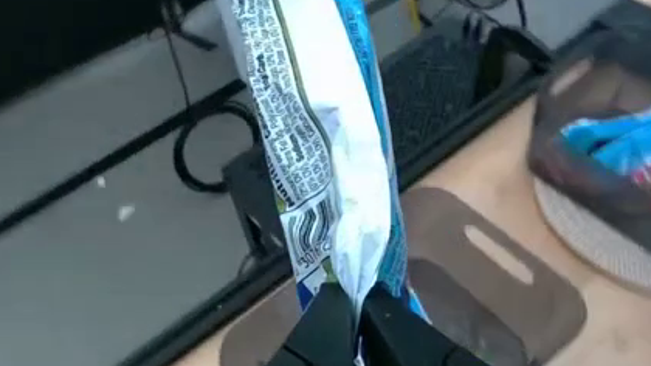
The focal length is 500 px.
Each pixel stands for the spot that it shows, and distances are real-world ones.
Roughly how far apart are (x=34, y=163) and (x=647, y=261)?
1.77m

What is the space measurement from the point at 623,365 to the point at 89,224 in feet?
4.80

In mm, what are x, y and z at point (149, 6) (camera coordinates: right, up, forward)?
(-702, 697, 1996)

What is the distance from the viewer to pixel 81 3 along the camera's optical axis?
1.83 metres

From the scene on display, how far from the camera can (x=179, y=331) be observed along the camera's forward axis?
0.37m

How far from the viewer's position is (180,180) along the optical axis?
1575mm

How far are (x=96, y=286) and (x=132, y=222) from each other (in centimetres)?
21.9

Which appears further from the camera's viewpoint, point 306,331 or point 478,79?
point 478,79

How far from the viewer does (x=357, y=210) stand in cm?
10.7

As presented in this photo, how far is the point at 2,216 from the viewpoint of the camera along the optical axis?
152.6 cm

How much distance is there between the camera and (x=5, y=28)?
1.71 meters

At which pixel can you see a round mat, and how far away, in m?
[606, 230], 0.415 m

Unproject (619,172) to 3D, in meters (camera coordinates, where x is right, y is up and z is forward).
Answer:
(0.231, 0.007, 0.408)

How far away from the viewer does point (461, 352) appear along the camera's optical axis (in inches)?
2.86

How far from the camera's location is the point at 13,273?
1.39 meters

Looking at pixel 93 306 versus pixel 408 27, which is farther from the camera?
pixel 408 27

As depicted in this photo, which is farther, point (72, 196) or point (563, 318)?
point (72, 196)
